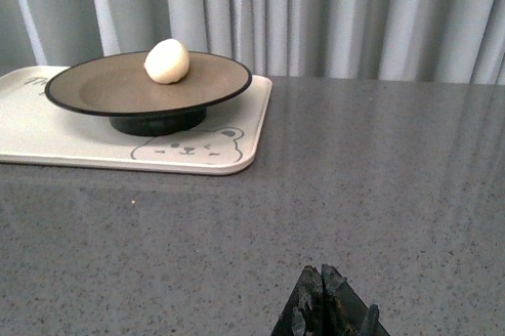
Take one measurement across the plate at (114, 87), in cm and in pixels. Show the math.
True span ≈ 20.4 cm
Opposite edges: (46, 93), (239, 93)
Span in the image = 239 - 46 = 193 px
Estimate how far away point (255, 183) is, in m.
0.38
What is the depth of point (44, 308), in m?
0.25
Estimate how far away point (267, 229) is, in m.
0.32
